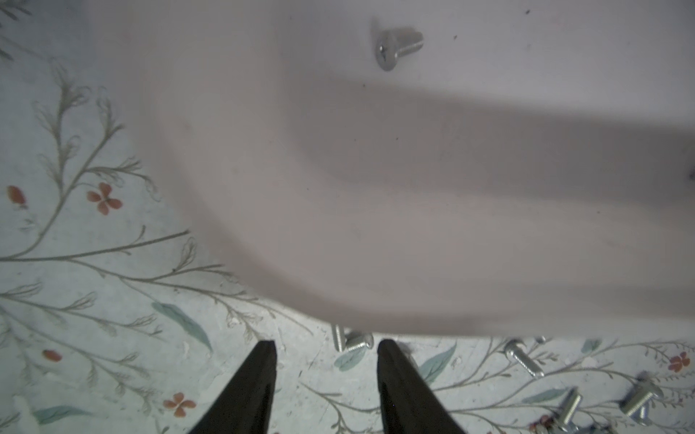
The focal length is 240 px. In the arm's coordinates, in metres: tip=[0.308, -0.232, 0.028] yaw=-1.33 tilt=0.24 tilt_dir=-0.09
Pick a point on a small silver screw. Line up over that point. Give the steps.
Small silver screw: at (338, 333)
Spot straight below the gripper: (329, 316)
Gap right in the picture ≈ 0.005 m
Gap up in the picture ≈ -0.009 m
Picture right, in the arm's axes = (cos(yaw), sin(yaw)) = (cos(-1.33), sin(-1.33)) = (0.238, -0.971)
Picture up, in the arm's axes = (-sin(yaw), cos(yaw)) = (0.971, 0.238)
Move = gap right · picture right + gap up · picture up = 0.005 · (0.238, -0.971) + (-0.009) · (0.971, 0.238) = (-0.008, -0.007) m
Target = tip + move = (0.308, -0.232) + (-0.008, -0.007) = (0.300, -0.239) m
Distance to move = √((-0.008)² + (-0.007)²) = 0.011 m
Lined up already (within 0.02 m)? 0.011 < 0.02, so yes
